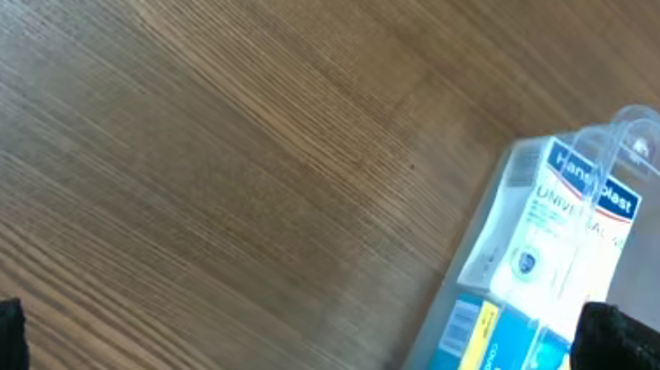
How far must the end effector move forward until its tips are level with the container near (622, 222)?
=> 223 millimeters
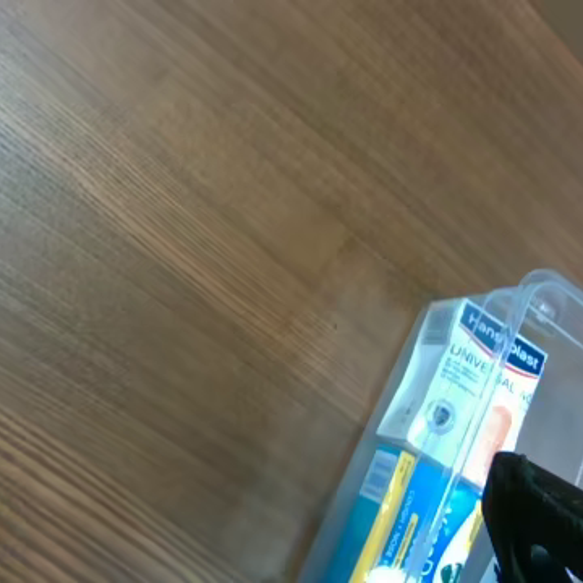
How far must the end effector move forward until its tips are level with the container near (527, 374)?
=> 224 millimeters
